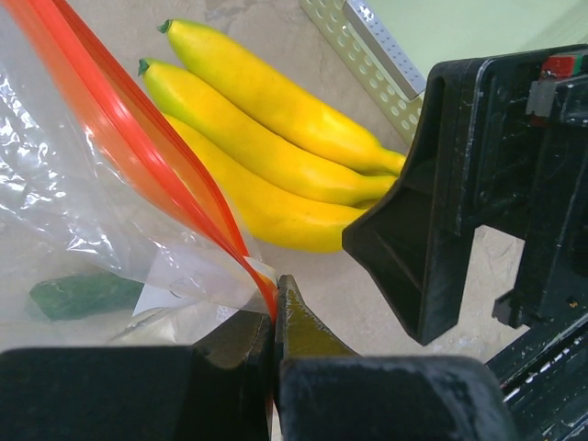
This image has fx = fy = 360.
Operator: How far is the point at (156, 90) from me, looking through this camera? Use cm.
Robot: 20 centimeters.
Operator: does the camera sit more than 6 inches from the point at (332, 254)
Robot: Yes.
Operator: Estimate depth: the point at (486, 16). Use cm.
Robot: 34 centimeters.
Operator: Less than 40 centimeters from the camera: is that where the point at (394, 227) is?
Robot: Yes.
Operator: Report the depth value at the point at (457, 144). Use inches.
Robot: 4 inches.
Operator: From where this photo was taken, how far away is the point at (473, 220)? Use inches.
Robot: 4 inches.
